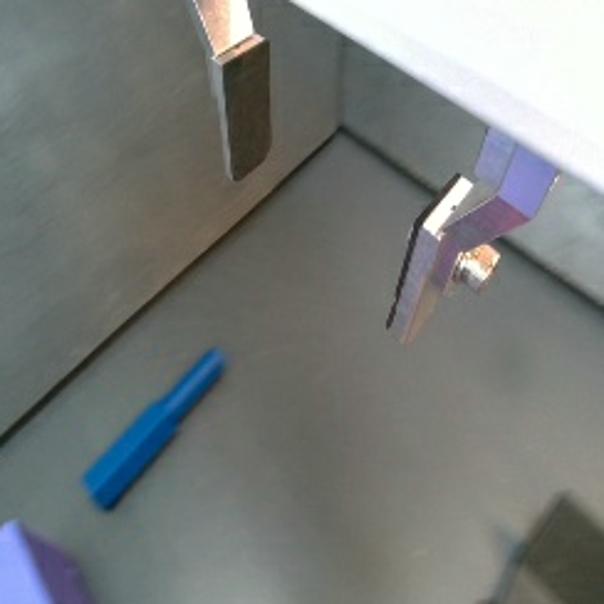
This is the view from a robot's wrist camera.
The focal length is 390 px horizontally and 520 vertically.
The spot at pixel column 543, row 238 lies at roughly 321 millimetres from the camera.
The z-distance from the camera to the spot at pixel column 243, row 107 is 123 millimetres.
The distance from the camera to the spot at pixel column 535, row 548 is 212 millimetres.
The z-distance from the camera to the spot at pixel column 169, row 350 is 289 millimetres.
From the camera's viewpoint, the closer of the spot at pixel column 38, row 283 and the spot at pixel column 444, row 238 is the spot at pixel column 444, row 238.
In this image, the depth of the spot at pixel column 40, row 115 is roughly 258 millimetres.
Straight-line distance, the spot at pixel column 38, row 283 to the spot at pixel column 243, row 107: 215 millimetres.
